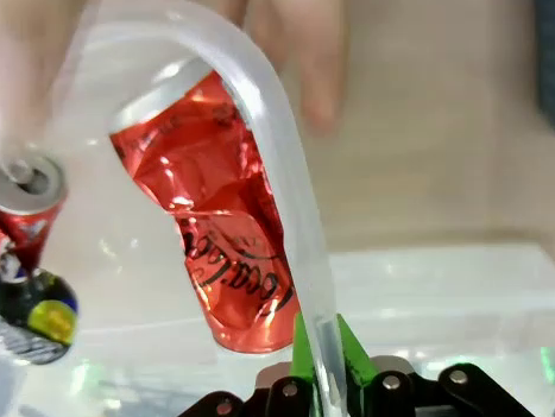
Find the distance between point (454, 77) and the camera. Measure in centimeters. Around 30.3 centimeters.
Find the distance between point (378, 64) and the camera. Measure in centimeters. Around 30.9 centimeters.
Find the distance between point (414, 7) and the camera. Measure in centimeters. Around 28.3 centimeters.
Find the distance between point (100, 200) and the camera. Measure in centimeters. Around 39.4 centimeters.
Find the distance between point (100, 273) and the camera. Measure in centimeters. Around 45.0 centimeters.
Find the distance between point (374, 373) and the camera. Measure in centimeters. Around 11.0 centimeters.
